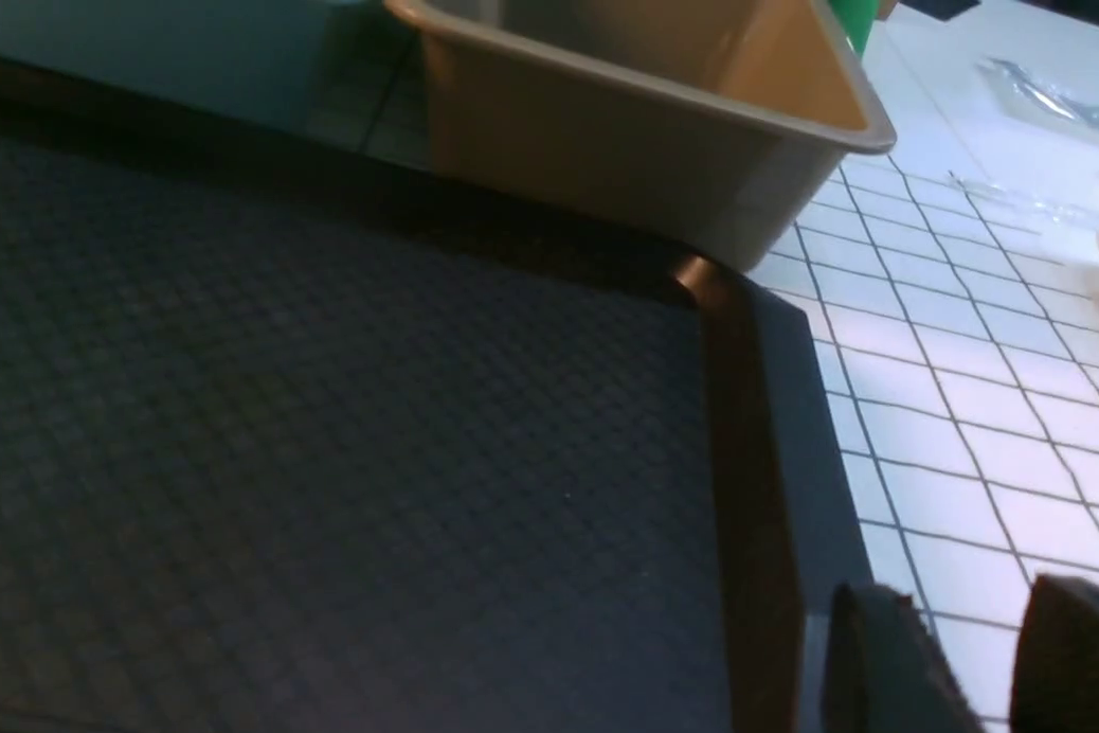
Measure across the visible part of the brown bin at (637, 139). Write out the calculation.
Real size ~ 19.0 cm
Edges: (429, 136), (896, 136)
Size in the image = 896 - 429 = 467 px
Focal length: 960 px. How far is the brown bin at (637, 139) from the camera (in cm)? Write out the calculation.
Depth = focal length * real size / size in the image = 960 * 19.0 / 467 = 39.1 cm
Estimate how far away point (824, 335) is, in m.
0.423
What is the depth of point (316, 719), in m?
0.222
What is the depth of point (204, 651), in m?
0.228
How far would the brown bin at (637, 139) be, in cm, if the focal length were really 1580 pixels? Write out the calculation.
Depth = focal length * real size / size in the image = 1580 * 19.0 / 467 = 64.3 cm
